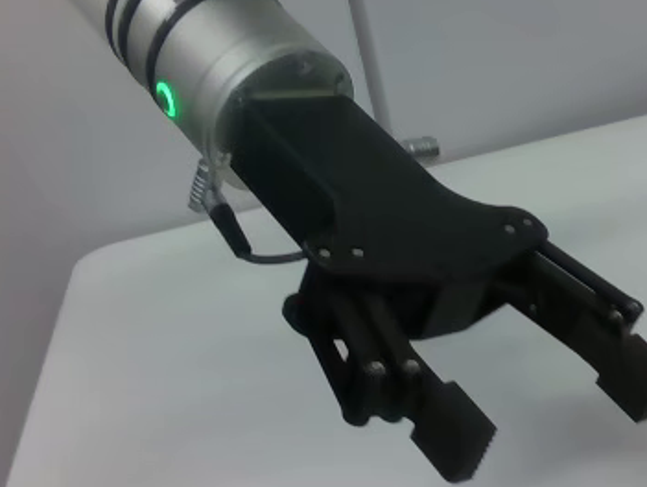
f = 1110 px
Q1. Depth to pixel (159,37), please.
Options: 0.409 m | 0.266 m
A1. 0.409 m

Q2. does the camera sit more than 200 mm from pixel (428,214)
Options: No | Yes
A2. Yes

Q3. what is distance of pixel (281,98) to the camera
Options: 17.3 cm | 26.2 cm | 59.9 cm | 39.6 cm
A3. 39.6 cm

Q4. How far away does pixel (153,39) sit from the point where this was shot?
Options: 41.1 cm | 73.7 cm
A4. 41.1 cm

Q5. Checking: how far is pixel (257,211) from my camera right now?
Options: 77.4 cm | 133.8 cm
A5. 77.4 cm

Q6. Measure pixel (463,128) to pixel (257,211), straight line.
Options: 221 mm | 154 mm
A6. 154 mm

